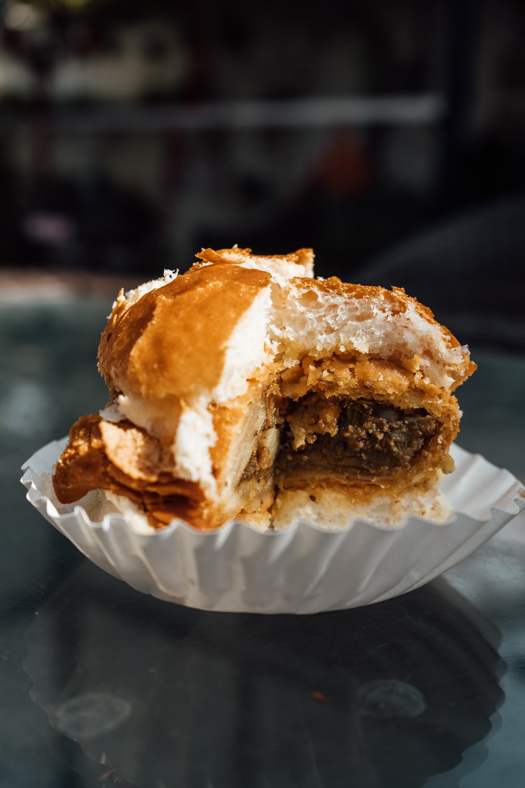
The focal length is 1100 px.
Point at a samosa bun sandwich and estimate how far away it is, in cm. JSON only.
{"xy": [270, 399], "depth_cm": 23.5}
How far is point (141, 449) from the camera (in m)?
0.21
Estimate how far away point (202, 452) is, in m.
0.21
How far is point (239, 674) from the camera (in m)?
0.20
